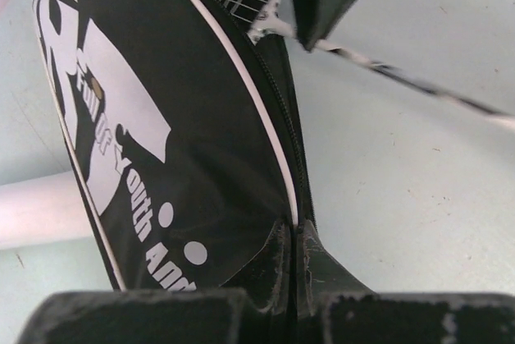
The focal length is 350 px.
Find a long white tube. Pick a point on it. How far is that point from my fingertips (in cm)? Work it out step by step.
Where the fingertips would meet: at (295, 227), depth: about 14.9 cm
Long white tube: at (28, 213), depth: about 33.6 cm
Ahead = object depth - fingertip depth = 33.6 - 14.9 = 18.7 cm
Right of the fingertips: about -25.9 cm
Down from the fingertips: about 0.9 cm
Total distance = sqrt(ahead^2 + right^2 + down^2) = sqrt(18.7^2 + (-25.9)^2 + 0.9^2) = 32.0 cm
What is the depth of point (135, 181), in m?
0.18
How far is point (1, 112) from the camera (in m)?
0.42
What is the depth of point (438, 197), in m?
0.28
